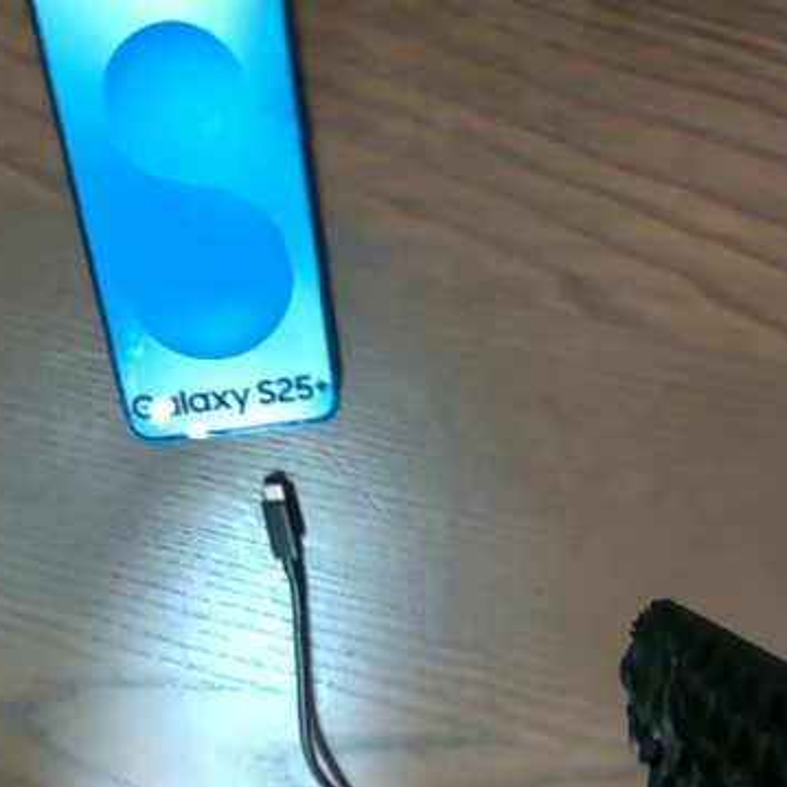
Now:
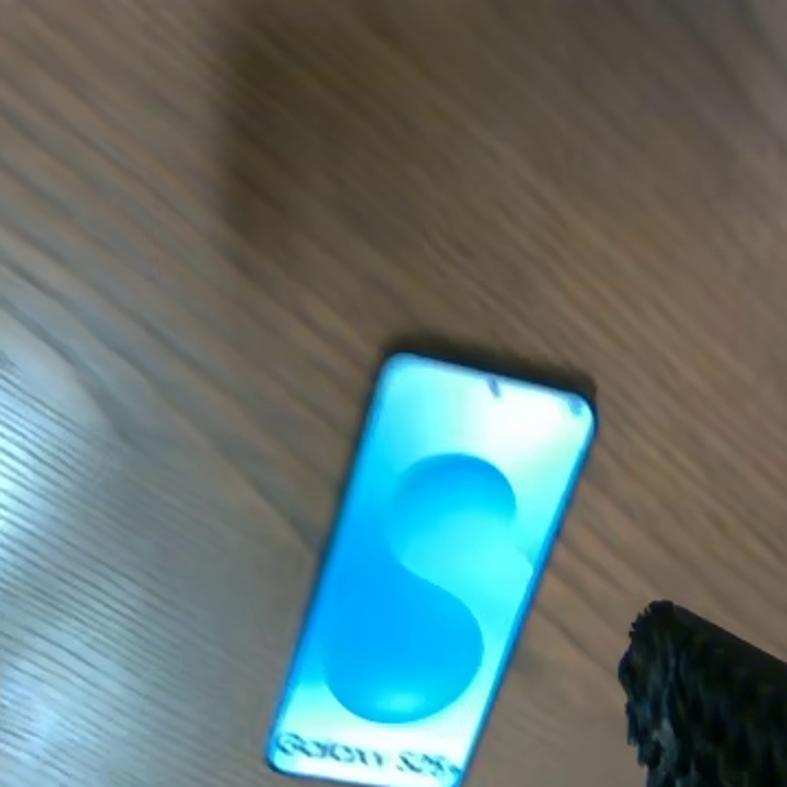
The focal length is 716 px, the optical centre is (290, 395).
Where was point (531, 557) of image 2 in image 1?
[280, 108]
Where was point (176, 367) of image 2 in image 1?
out of view
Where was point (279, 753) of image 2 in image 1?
[140, 420]
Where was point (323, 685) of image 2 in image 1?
[146, 337]
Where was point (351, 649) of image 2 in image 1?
[153, 288]
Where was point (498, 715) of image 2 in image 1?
[366, 322]
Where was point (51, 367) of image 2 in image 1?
out of view
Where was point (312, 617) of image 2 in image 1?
[99, 267]
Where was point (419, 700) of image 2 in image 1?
[252, 322]
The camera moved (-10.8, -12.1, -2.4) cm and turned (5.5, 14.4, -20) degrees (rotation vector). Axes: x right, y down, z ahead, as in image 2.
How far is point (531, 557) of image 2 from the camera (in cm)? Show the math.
Match in image 1: (280, 108)
Lens distortion: small
With the camera's turn undone = (280, 108) rotated by (-5.5, -14.4, 20) degrees = (190, 162)
Shift in y = 162 - 557 = -395 px
Pixels from centre = 162 - 395 = -233 px
Depth = (focal length * move down - pixels from centre * move ahead) / shift = (716 * (-12.1) - (-233) * (-2.4)) / (-395) = (-8663.6 - 559.2) / (-395) = -9222.8 / (-395) = 23.3 cm
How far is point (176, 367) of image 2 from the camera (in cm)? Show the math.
Match in image 1: out of view, so can't triangulate
Depth ~ 21.6 cm
